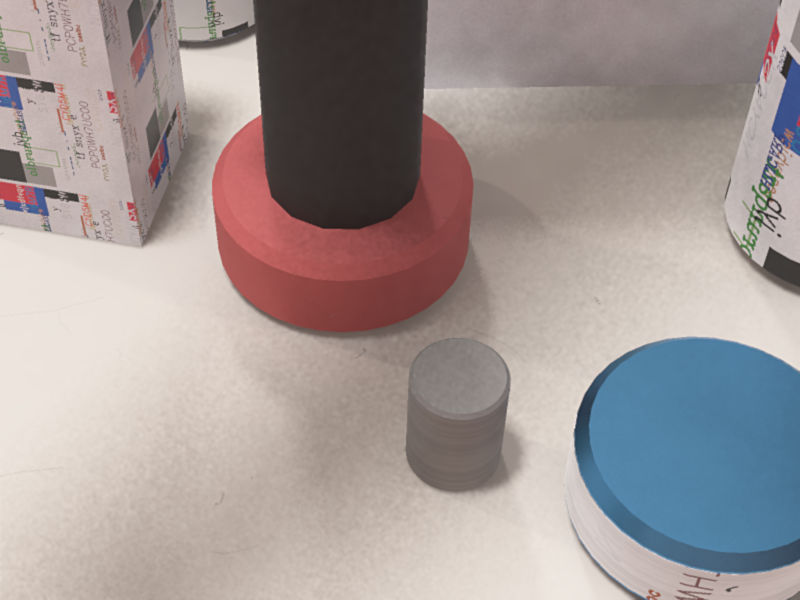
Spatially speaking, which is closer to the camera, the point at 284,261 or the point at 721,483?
the point at 721,483

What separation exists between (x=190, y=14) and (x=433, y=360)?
0.214 m

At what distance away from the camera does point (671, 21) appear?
0.554m

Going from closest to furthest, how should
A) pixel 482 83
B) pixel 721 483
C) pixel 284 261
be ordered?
1. pixel 721 483
2. pixel 284 261
3. pixel 482 83

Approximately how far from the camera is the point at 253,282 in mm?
485

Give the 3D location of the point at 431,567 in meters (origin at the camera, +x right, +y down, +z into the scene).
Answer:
(0.010, 0.082, 0.435)

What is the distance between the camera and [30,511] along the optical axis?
0.445 metres

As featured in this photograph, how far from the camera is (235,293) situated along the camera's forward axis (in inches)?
19.83

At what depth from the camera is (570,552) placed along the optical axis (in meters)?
0.440

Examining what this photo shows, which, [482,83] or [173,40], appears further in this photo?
[482,83]

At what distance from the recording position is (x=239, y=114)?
56.3cm

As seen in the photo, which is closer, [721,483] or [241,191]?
[721,483]

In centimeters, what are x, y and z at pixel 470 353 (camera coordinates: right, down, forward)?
(2.2, 1.6, 43.6)

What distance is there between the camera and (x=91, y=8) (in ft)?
1.421

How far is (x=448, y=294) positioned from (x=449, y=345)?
0.229 ft

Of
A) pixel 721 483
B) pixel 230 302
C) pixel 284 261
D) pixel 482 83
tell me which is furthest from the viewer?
pixel 482 83

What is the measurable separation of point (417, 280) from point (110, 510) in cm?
12.6

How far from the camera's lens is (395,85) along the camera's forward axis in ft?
1.429

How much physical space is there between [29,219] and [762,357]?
0.262 m

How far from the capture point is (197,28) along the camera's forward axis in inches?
22.73

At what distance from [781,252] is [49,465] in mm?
259

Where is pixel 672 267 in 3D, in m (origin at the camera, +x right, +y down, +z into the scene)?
(0.099, -0.012, 0.516)

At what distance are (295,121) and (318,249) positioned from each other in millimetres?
48
